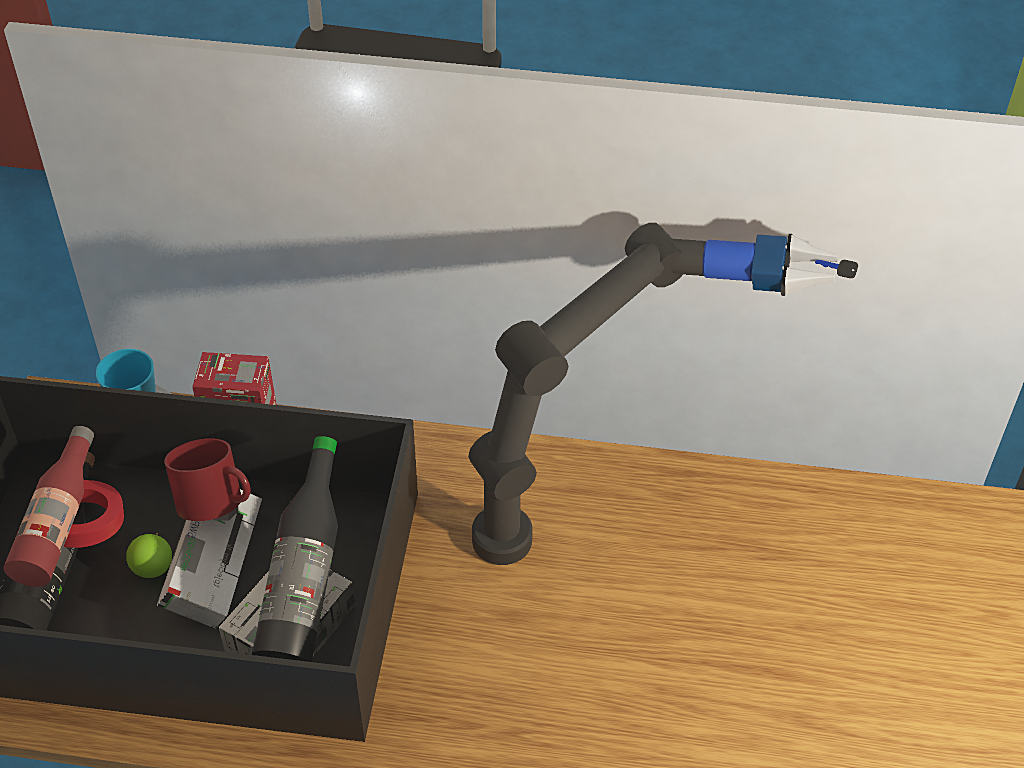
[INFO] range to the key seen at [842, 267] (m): 2.12
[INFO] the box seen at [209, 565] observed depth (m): 2.06
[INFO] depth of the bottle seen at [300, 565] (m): 1.93
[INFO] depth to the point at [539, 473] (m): 2.24
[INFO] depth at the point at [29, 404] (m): 2.16
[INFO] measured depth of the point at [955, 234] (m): 2.20
